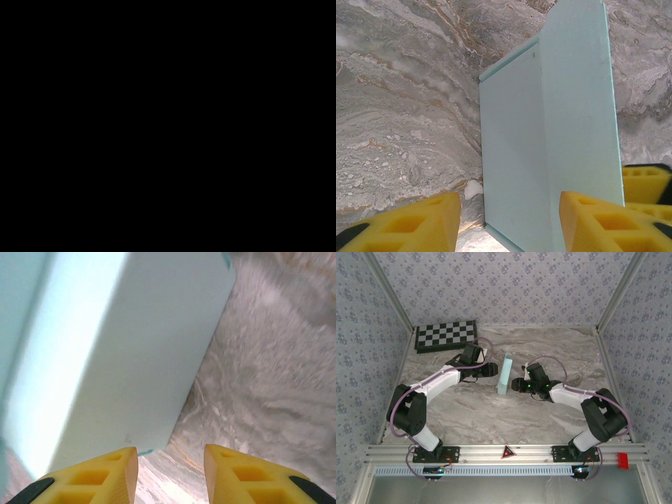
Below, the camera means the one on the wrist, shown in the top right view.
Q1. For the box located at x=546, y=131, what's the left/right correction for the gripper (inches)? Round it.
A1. 1 in to the right.

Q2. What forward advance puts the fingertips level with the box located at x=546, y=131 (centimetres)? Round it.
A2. 5 cm.

